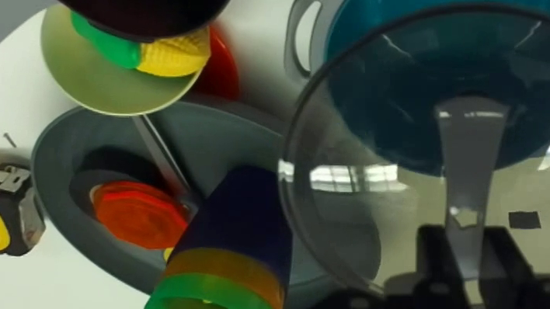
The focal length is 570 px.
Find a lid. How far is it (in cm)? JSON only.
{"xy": [482, 100], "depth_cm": 14.8}
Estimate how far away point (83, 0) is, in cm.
25.2
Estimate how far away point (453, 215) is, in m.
0.162
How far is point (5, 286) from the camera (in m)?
0.570
